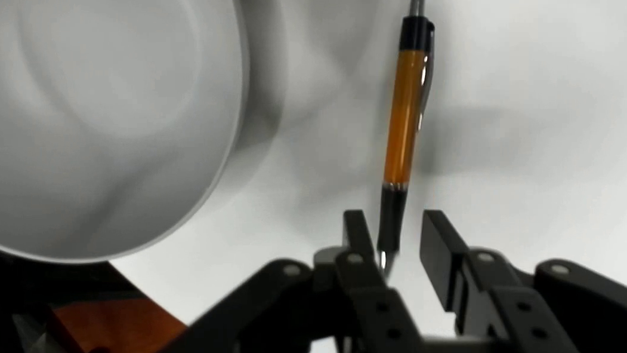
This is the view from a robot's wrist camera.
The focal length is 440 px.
Along the camera's viewing axis, the pen at x=402, y=118 is 7.6 inches out.
The camera is separated from the point at x=54, y=31 by 8.6 inches.
The extra depth of the point at x=489, y=3 over the point at x=454, y=246 is 2.4 inches.
The depth at the point at x=330, y=137 is 8.8 inches.
The actual distance between the pen at x=402, y=118 and the point at x=330, y=137 is close to 1.7 inches.
Looking through the camera, the point at x=184, y=92 is about 8.7 inches away.
The estimated depth of the point at x=587, y=105 from the camera is 8.0 inches.
Looking through the camera, the point at x=553, y=159 is about 8.4 inches away.
